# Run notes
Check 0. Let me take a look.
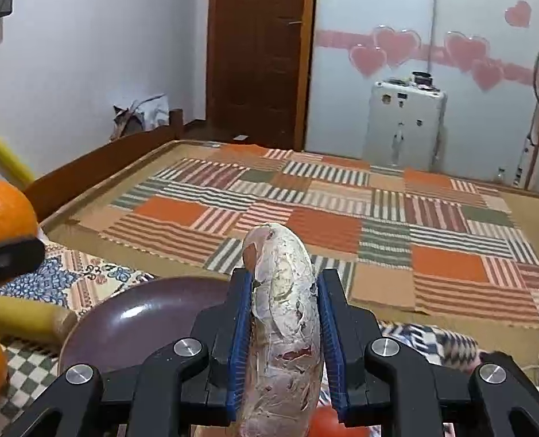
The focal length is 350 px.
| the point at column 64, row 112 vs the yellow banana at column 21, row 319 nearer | yellow banana at column 21, row 319 |
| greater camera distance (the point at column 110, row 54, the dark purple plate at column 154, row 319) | point at column 110, row 54 |
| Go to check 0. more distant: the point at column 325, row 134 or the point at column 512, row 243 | point at column 325, row 134 |
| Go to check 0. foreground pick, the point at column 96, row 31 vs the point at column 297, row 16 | point at column 96, row 31 |
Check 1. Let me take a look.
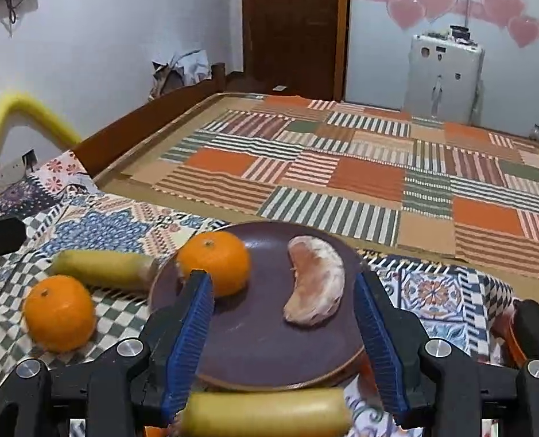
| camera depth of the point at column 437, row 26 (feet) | 5.3 |
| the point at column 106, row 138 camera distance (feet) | 2.9 |
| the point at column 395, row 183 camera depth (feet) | 2.7 |
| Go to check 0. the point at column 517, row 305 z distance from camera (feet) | 1.9 |
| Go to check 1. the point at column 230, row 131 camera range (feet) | 3.6 |
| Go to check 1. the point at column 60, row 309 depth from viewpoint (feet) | 0.8 |
